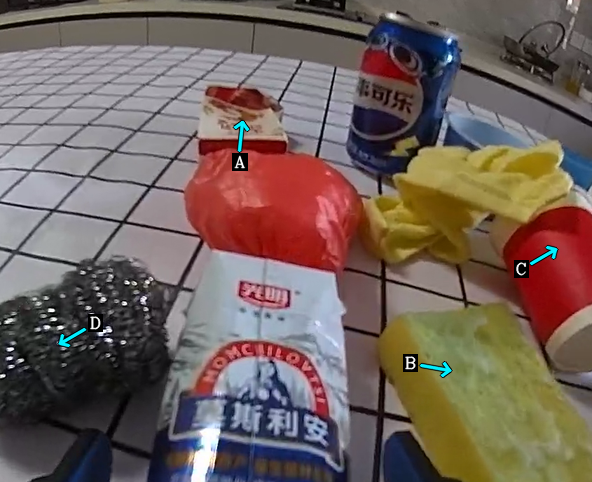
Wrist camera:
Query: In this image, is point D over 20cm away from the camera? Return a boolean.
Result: false
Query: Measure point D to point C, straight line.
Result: It's about 21.0cm.
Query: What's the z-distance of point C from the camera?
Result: The depth is 18.2cm.
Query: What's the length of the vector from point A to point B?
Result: About 18.6cm.
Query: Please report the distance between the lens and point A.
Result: I'd say 25.7cm.
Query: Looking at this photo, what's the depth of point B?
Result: Its depth is about 14.0cm.
